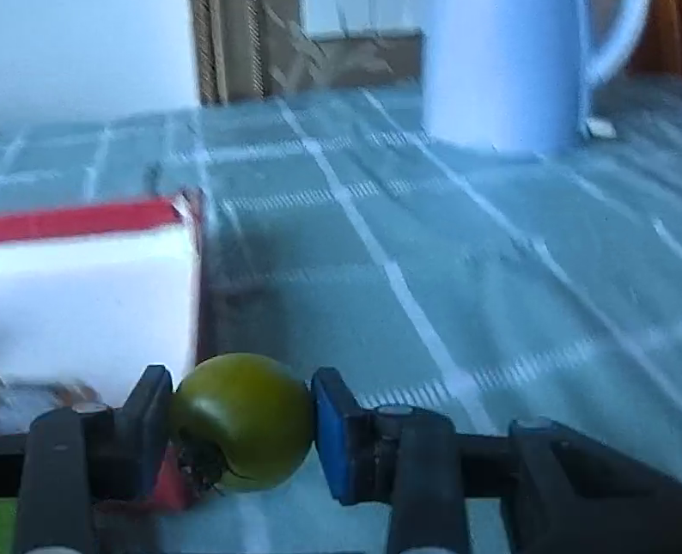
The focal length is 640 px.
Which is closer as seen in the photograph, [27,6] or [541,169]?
[541,169]

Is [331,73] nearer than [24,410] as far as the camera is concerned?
No

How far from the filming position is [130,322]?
0.954 ft

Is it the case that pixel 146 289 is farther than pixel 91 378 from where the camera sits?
Yes

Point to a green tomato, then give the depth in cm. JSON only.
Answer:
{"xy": [243, 422], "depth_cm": 11.9}

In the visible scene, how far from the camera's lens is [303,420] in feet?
0.41

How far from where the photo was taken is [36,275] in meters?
0.32

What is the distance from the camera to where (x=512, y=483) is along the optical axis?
85 mm

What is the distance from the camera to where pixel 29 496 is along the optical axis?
2.59 inches

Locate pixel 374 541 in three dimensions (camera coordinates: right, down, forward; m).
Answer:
(0.013, 0.083, 0.189)

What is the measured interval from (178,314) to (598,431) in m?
0.19

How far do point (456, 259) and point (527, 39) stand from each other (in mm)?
229

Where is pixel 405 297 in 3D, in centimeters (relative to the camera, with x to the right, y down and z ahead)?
(3.2, 1.0, 31.6)

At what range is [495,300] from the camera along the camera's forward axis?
1.018 feet

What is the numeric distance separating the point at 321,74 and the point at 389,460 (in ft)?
2.31

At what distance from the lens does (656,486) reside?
0.07 meters

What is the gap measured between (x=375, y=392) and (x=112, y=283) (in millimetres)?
154

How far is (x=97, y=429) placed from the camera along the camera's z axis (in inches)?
3.57
